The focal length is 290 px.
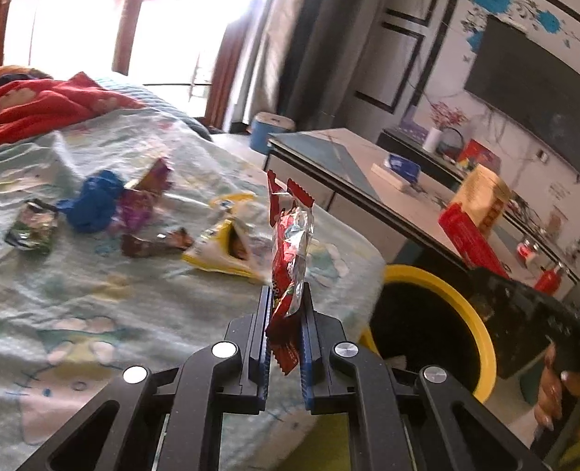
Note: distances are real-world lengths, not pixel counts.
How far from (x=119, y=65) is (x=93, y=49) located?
0.681 feet

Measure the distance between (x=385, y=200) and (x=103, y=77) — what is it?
1361 millimetres

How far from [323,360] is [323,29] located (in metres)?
2.495

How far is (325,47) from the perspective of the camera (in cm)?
199.5

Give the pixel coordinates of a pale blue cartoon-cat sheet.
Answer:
[3, 304]

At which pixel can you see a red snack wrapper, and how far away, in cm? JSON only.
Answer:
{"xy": [289, 249], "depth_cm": 11.9}

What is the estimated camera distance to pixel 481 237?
0.690 feet

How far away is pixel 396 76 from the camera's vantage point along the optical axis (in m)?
2.116

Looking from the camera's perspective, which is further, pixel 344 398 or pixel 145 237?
pixel 145 237

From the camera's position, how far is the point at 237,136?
212.9 cm

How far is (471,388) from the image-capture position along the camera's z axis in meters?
0.331

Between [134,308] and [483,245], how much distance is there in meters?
0.296

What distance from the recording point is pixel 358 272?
0.328 meters

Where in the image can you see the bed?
[27, 314]

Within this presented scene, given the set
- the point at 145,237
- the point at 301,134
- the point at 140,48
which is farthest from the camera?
the point at 140,48

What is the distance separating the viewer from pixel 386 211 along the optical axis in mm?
871

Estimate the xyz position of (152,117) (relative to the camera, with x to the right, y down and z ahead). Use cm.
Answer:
(-26.5, -22.9, 47.5)

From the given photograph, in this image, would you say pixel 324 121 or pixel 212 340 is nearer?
pixel 212 340

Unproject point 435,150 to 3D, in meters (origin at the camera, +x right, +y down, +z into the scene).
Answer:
(1.183, -0.675, 2.022)

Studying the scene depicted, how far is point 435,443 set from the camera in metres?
0.048

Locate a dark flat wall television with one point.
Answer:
[537, 96]
